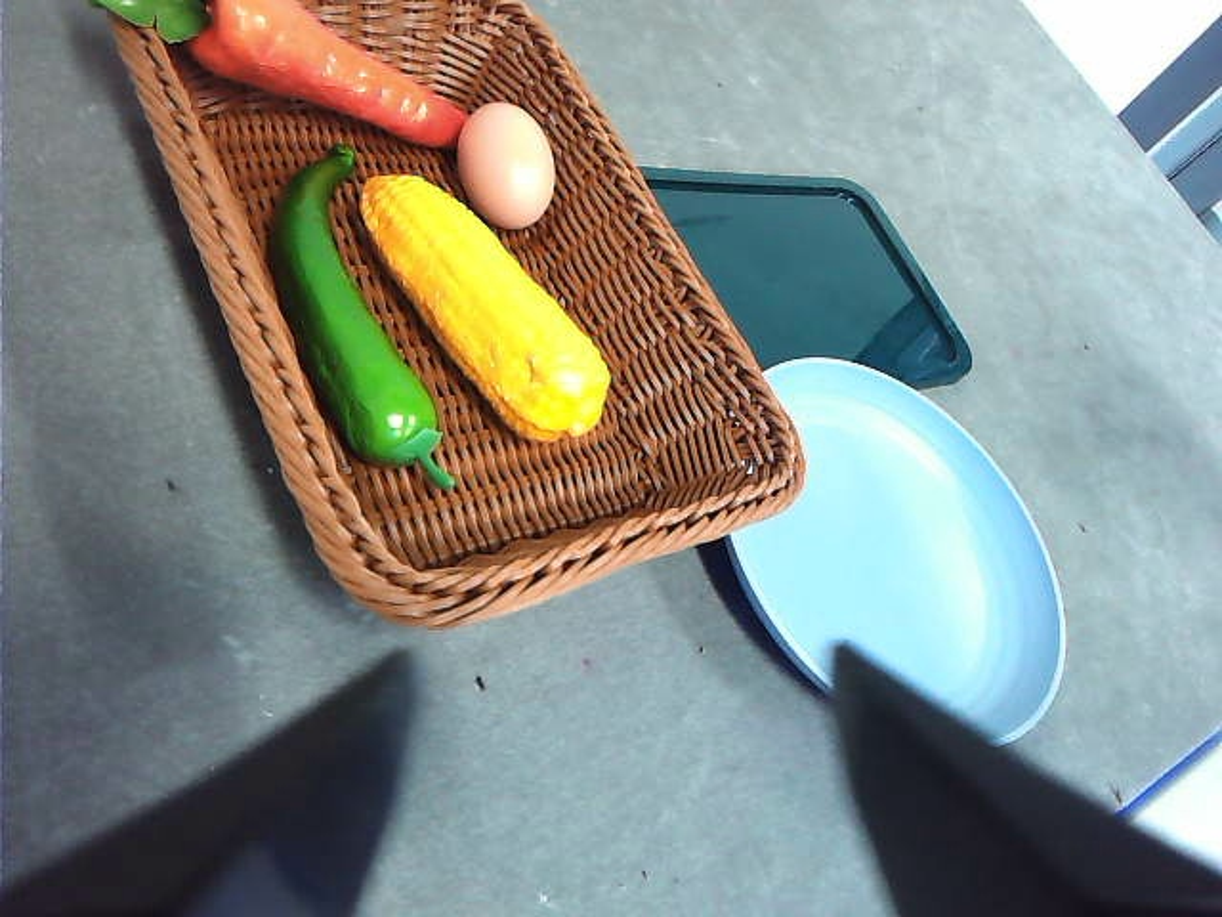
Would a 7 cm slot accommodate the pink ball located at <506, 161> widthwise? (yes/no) yes
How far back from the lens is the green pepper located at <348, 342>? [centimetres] 30.4 cm
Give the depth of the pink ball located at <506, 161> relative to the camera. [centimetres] 38.4 cm
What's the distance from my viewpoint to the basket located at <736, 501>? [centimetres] 32.1 cm
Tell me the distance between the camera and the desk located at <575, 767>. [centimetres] 30.8 cm
